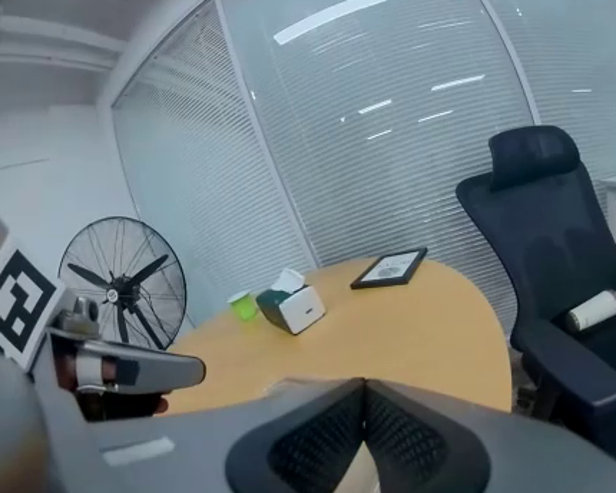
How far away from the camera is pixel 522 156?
0.418m

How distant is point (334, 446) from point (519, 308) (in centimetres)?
66.5

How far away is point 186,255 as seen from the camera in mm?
1318

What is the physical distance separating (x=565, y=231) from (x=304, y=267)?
102.3 cm

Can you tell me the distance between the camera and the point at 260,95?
2.999ft

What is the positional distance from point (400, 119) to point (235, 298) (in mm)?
845

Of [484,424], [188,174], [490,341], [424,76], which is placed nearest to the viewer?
[484,424]

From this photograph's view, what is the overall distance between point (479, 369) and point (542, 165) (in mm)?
685

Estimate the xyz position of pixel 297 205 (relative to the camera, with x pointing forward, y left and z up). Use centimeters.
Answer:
(97.9, 4.9, 18.0)

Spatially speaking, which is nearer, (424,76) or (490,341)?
(490,341)

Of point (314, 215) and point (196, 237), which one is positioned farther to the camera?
point (196, 237)

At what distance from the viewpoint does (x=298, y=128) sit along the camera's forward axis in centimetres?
89.0

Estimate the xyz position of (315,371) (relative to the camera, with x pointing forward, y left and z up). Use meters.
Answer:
(0.281, -0.005, -0.178)

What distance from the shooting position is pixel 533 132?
0.397 metres

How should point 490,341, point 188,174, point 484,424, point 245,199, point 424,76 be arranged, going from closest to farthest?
1. point 484,424
2. point 490,341
3. point 424,76
4. point 245,199
5. point 188,174

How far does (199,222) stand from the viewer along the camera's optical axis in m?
1.208

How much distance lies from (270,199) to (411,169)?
2.033 feet

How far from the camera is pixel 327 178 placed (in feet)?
2.937

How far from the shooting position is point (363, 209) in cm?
86.3

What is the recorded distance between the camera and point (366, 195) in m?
0.847

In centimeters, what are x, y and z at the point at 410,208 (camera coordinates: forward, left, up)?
(78.5, -39.3, 15.9)

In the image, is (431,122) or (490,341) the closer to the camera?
(490,341)

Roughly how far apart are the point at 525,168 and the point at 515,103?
369 mm
